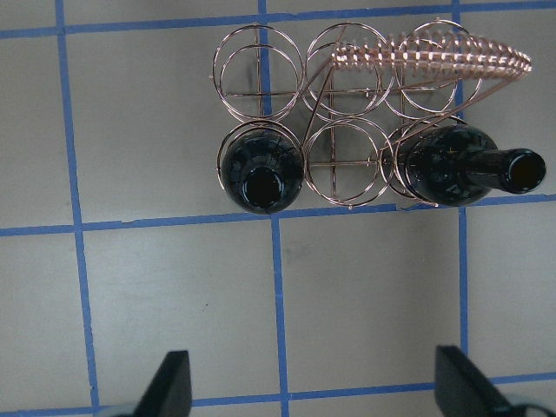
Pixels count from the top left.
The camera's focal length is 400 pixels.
(1) From this vantage point, how far off is the surface at [93, 172]?
Solution: Around 496 mm
(2) Tell me the distance from the viewpoint to the surface at [172, 129].
Solution: Around 494 mm
(3) How far do you reckon the surface at [93, 172] is from the surface at [51, 362]?
Solution: Around 253 mm
(4) Work out how far the surface at [431, 100] is from the camera's viewpoint.
Solution: Around 499 mm
(5) Give me the range from the camera to the surface at [10, 138].
Solution: Around 490 mm
